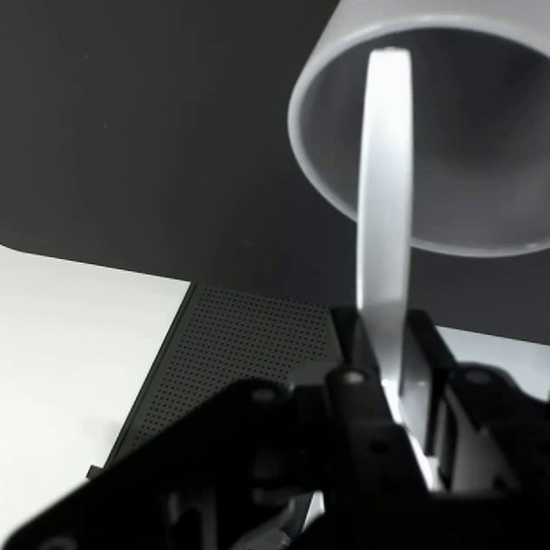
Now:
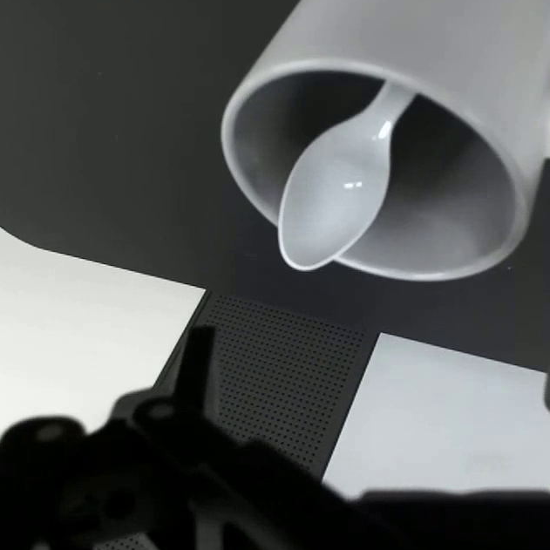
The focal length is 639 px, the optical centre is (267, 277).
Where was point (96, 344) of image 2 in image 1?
[77, 350]
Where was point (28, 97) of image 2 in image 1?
[8, 87]
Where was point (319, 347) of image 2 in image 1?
[307, 338]
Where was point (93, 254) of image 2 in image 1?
[78, 253]
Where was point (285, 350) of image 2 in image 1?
[273, 344]
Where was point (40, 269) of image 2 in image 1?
[14, 276]
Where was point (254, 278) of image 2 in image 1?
[251, 267]
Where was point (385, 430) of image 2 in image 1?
hidden
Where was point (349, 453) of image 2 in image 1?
hidden
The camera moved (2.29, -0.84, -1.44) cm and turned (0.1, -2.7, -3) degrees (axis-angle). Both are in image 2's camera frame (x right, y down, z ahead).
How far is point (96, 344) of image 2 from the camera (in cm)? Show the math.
Same point in image 1: (77, 350)
Lens distortion: small
Without the rotation = (77, 350) rotated by (-0.1, 2.7, 3) degrees = (106, 341)
Shift in x = 106 - 96 = 10 px
Pixels from centre = 106 - 267 = -161 px
Depth = (focal length × move right - pixels from centre × move ahead) / shift = (639 × 2.29 - (-161) × (-1.44)) / 10 = (1463.31 - 231.84) / 10 = 1231.47 / 10 = 123.1 cm
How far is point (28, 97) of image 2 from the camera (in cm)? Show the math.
Same point in image 1: (8, 87)
Lens distortion: small
Without the rotation = (8, 87) rotated by (-0.1, 2.7, 3) degrees = (53, 79)
Shift in x = 53 - 28 = 25 px
Pixels from centre = 53 - 267 = -214 px
Depth = (focal length × move right - pixels from centre × move ahead) / shift = (639 × 2.29 - (-214) × (-1.44)) / 25 = (1463.31 - 308.16) / 25 = 1155.15 / 25 = 46.2 cm
